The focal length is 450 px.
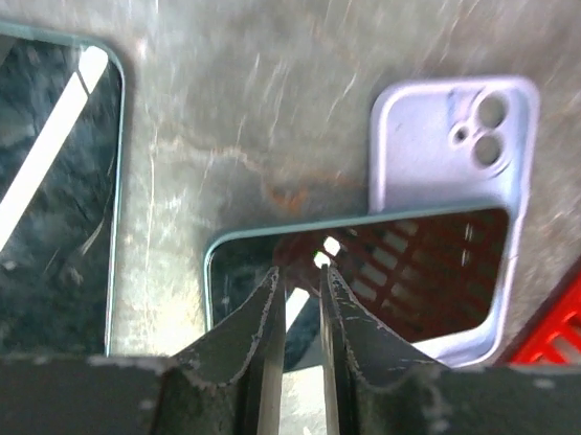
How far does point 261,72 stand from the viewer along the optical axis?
0.573 ft

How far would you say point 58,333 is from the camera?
7.28 inches

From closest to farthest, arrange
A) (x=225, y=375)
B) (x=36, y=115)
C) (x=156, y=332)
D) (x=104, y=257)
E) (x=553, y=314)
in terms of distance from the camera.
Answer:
(x=225, y=375)
(x=36, y=115)
(x=104, y=257)
(x=156, y=332)
(x=553, y=314)

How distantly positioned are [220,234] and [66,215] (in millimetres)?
59

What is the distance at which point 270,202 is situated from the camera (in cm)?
19.5

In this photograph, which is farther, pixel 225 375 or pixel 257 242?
pixel 257 242

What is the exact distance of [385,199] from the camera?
0.203 m

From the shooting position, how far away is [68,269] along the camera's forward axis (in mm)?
176

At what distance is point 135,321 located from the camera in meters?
0.200

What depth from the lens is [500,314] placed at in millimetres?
244

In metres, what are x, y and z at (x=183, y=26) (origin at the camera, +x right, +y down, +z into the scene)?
(-0.038, -0.068, 0.163)

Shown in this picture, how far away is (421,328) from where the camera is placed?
218 mm

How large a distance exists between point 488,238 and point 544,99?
72mm

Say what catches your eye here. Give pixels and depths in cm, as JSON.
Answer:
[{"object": "case", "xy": [444, 146], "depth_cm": 20.1}, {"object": "phone", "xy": [412, 272], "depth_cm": 20.4}]

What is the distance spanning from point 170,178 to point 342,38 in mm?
88

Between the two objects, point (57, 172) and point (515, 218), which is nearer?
point (57, 172)

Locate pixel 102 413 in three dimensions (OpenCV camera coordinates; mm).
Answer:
(-13, 14, 31)

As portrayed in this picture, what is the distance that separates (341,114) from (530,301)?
165 millimetres
